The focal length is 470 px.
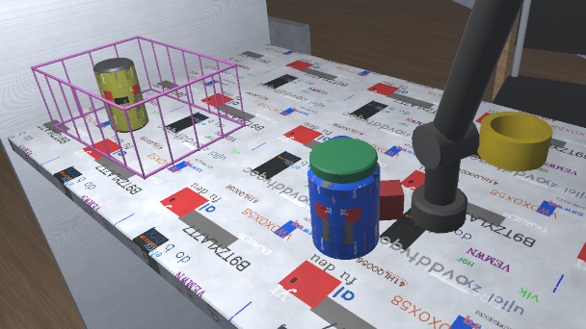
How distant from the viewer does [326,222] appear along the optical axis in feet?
1.707

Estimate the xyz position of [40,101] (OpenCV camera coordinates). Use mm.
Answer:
(-469, -119, 912)

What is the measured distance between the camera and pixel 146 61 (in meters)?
1.030

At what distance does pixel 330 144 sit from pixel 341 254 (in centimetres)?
12.7

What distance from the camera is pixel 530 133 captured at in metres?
0.708

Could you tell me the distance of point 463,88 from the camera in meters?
0.455

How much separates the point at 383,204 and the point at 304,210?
11.1cm

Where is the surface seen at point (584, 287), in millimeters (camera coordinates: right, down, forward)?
(313, 132, 480)

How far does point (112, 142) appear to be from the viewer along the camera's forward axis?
843 mm

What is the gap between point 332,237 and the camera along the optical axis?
52.7 centimetres

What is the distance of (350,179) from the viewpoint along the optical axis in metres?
0.484

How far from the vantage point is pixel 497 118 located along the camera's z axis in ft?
2.346

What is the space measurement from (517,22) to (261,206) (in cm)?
172.5

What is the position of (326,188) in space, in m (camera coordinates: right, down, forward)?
(0.036, 0.025, 0.493)

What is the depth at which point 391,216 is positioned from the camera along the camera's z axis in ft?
1.960

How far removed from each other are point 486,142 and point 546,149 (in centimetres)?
8.5
